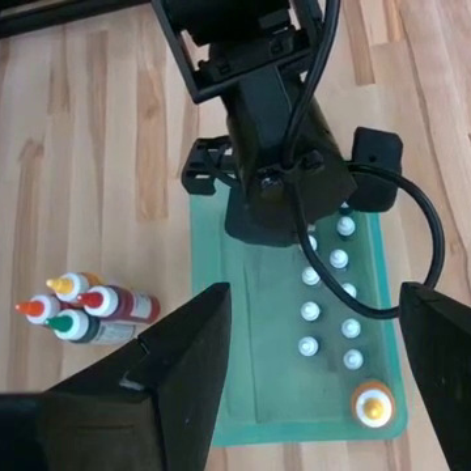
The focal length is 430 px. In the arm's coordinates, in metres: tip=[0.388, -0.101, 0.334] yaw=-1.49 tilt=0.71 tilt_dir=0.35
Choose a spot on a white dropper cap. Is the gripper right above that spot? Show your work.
White dropper cap: pixel (310, 312)
Spot straight below the gripper: (369, 354)
Gap right in the picture ≈ -0.051 m
Gap up in the picture ≈ 0.038 m
Picture right, in the arm's axes = (cos(yaw), sin(yaw)) = (cos(-1.49), sin(-1.49)) = (0.081, -0.997)
Picture up, in the arm's axes = (-sin(yaw), cos(yaw)) = (0.997, 0.081)
Move = gap right · picture right + gap up · picture up = -0.051 · (0.081, -0.997) + 0.038 · (0.997, 0.081) = (0.034, 0.054) m
Target = tip + move = (0.388, -0.101) + (0.034, 0.054) = (0.422, -0.047) m
Length of the move = √(0.034² + 0.054²) = 0.064 m
Lined up (within 0.02 m)? 0.064 ≥ 0.02, so no
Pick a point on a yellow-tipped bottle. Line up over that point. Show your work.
Yellow-tipped bottle: pixel (72, 283)
Spot straight below the gripper: (369, 354)
Gap right in the picture ≈ -0.266 m
Gap up in the picture ≈ 0.061 m
Picture right, in the arm's axes = (cos(yaw), sin(yaw)) = (cos(-1.49), sin(-1.49)) = (0.081, -0.997)
Picture up, in the arm's axes = (-sin(yaw), cos(yaw)) = (0.997, 0.081)
Move = gap right · picture right + gap up · picture up = -0.266 · (0.081, -0.997) + 0.061 · (0.997, 0.081) = (0.039, 0.270) m
Target = tip + move = (0.388, -0.101) + (0.039, 0.270) = (0.427, 0.169) m
Length of the move = √(0.039² + 0.270²) = 0.273 m
Lined up before the move (within 0.02 m)? 0.273 ≥ 0.02, so no
